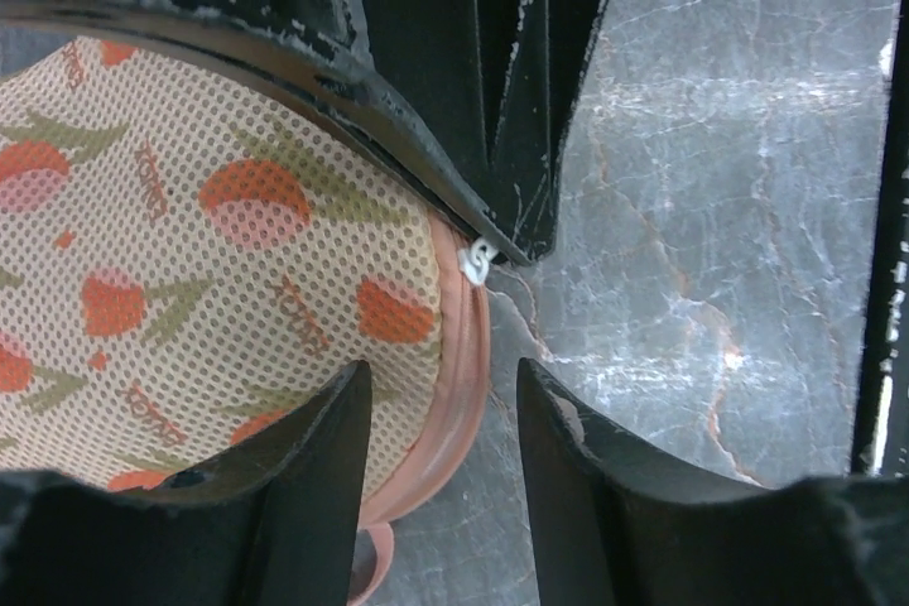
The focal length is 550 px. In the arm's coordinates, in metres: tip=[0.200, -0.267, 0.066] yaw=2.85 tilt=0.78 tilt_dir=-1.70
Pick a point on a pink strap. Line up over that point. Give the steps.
Pink strap: at (386, 539)
Where the gripper would land: (442, 372)
Offset right in the image ≈ -0.030 m
Offset up in the image ≈ -0.078 m
Image right, in the arm's axes = (cos(yaw), sin(yaw)) = (cos(2.85), sin(2.85)) = (-0.958, 0.287)
Image up, in the arm's axes = (-sin(yaw), cos(yaw)) = (-0.287, -0.958)
Move = offset right * image right + offset up * image up = -0.030 * (-0.958, 0.287) + (-0.078) * (-0.287, -0.958) = (0.051, 0.066) m
New position = tip + move = (0.200, -0.267) + (0.051, 0.066) = (0.251, -0.201) m
Length of the move = sqrt(0.051^2 + 0.066^2) = 0.083 m
Lined up before moving (within 0.02 m)? 0.083 >= 0.02, so no
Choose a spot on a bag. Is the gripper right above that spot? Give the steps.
Bag: at (167, 255)
Where the gripper would land: (442, 372)
Offset right in the image ≈ -0.071 m
Offset up in the image ≈ 0.032 m
Image right, in the arm's axes = (cos(yaw), sin(yaw)) = (cos(2.85), sin(2.85)) = (-0.958, 0.287)
Image up, in the arm's axes = (-sin(yaw), cos(yaw)) = (-0.287, -0.958)
Move = offset right * image right + offset up * image up = -0.071 * (-0.958, 0.287) + 0.032 * (-0.287, -0.958) = (0.059, -0.051) m
New position = tip + move = (0.200, -0.267) + (0.059, -0.051) = (0.259, -0.318) m
Length of the move = sqrt(0.059^2 + (-0.051)^2) = 0.078 m
Lined up (within 0.02 m)? 0.078 >= 0.02, so no
